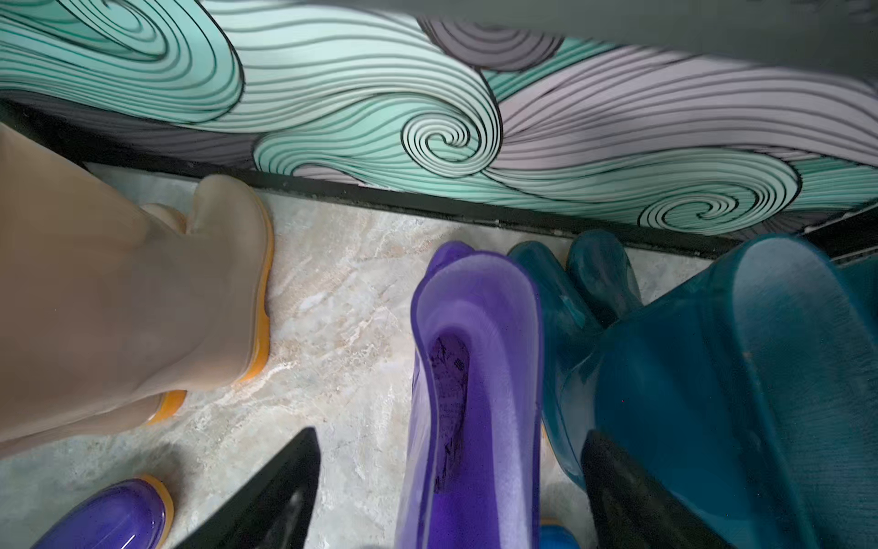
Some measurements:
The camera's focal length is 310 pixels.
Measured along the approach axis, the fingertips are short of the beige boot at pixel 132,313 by 11.0 cm.
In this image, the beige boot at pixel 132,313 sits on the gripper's left.
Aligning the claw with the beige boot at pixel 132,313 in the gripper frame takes 21.4 cm left and 2.9 cm down.
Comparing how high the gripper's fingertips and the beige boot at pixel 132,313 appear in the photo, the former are lower.
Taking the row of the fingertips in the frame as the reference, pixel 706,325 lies above it.
